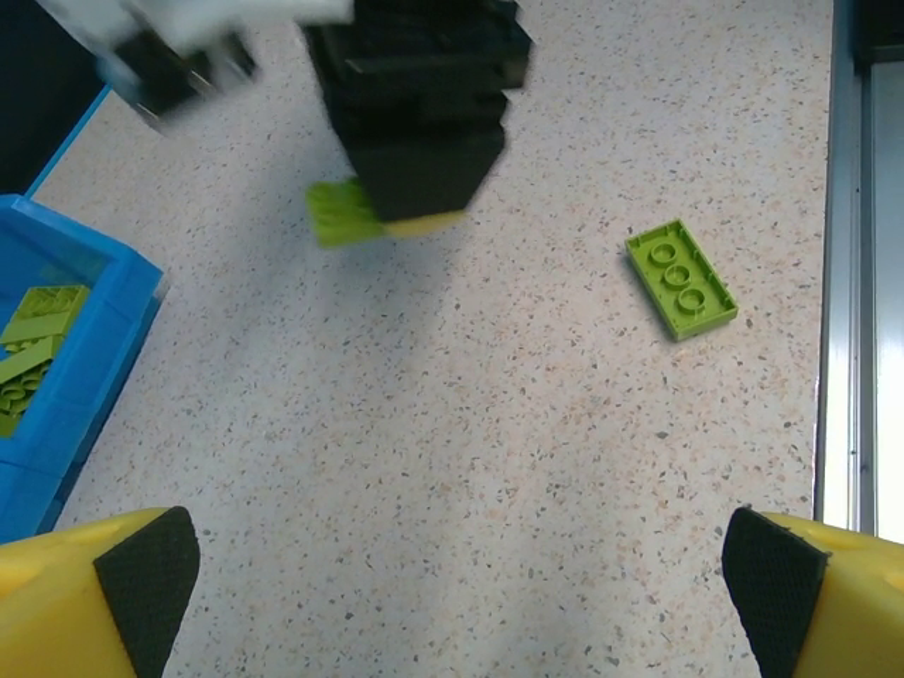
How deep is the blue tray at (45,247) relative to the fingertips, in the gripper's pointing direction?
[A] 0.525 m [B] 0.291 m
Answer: [B]
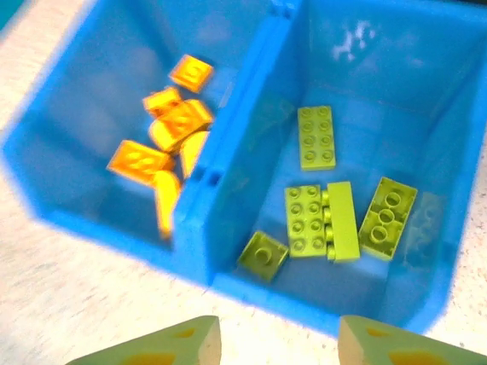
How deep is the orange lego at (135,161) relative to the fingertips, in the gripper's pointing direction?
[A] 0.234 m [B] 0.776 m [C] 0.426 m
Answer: [A]
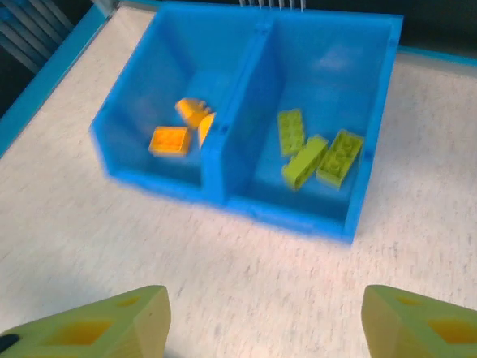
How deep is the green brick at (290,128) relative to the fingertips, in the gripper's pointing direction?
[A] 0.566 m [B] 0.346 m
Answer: [B]
